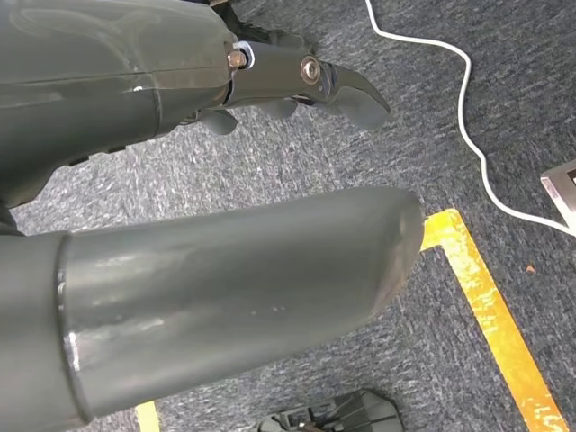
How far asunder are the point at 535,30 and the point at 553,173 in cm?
23.6

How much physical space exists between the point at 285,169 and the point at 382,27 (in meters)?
0.317

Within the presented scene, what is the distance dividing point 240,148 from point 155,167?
22.3cm

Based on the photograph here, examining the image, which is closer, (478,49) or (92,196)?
(478,49)

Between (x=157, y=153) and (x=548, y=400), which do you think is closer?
(x=548, y=400)

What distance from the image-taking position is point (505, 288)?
0.560m

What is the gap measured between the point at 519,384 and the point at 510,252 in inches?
7.05

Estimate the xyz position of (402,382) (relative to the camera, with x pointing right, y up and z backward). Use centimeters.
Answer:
(17.2, -24.9, -58.6)

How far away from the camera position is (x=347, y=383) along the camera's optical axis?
616mm

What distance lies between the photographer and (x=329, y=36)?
2.521 ft

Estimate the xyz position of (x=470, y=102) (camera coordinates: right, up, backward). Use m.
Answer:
(0.292, 0.183, -0.635)

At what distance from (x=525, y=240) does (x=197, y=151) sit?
0.625m

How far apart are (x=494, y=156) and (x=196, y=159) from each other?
563 millimetres

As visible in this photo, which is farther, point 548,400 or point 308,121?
point 308,121

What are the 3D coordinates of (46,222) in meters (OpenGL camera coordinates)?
(-0.632, -0.018, -0.991)

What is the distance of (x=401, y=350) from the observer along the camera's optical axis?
59.6cm

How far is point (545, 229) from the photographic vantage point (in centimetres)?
55.5

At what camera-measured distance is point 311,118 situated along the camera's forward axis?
74.5 centimetres

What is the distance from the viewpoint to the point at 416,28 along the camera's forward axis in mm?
700

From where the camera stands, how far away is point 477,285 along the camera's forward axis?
574 millimetres

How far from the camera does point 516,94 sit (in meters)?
0.610
